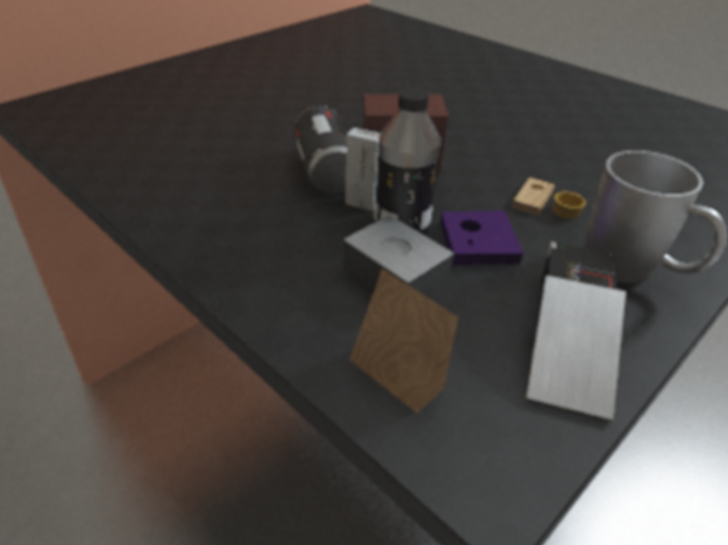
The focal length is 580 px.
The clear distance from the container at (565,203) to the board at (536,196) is 1 cm.
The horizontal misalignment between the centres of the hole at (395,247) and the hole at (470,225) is 11 cm.
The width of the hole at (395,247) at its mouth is 3 cm.
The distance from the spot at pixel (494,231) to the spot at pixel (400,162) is 14 cm.
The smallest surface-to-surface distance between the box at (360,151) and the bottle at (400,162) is 1 cm.
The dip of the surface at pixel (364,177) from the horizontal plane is 90°.
